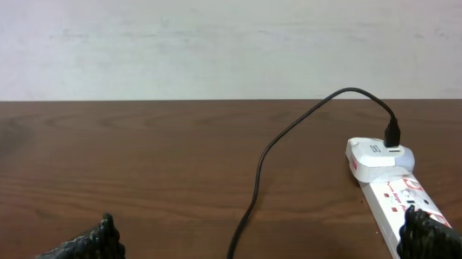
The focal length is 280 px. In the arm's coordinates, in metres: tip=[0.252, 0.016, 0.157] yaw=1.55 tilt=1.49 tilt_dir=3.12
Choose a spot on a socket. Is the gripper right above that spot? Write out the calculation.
Socket: pixel (397, 195)
Going straight down, the gripper lands: below the image
Offset right in the image ≈ 0.147 m
Offset up in the image ≈ 0.170 m
Image right, in the arm's axes = (cos(yaw), sin(yaw)) = (cos(1.55), sin(1.55)) = (0.021, 1.000)
Image up, in the arm's axes = (-sin(yaw), cos(yaw)) = (-1.000, 0.021)
Move = offset right × image right + offset up × image up = 0.147 × (0.021, 1.000) + 0.170 × (-1.000, 0.021) = (-0.167, 0.151) m
Target = tip + move = (0.252, 0.016) + (-0.167, 0.151) = (0.085, 0.167) m
Distance to move = √((-0.167)² + 0.151²) = 0.225 m
Lined up (within 0.02 m)? 0.225 ≥ 0.02, so no
